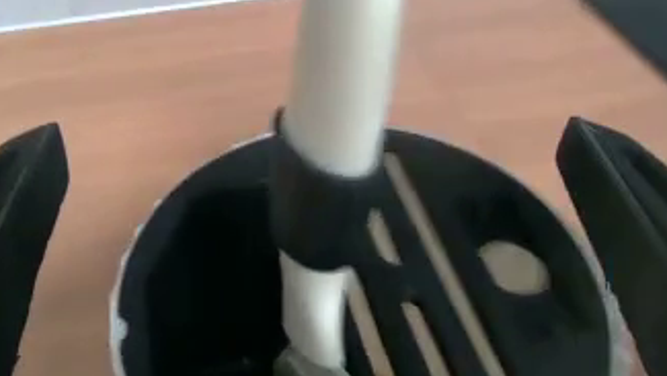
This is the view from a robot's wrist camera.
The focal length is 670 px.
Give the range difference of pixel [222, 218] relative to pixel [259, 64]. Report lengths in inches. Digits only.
-15.3
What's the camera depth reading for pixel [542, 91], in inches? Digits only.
24.8
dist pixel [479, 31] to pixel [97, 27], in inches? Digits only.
15.1
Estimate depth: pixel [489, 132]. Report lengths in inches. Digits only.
22.8
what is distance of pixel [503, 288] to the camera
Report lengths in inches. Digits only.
8.0
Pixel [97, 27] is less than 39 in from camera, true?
Yes
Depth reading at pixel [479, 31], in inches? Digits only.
27.4
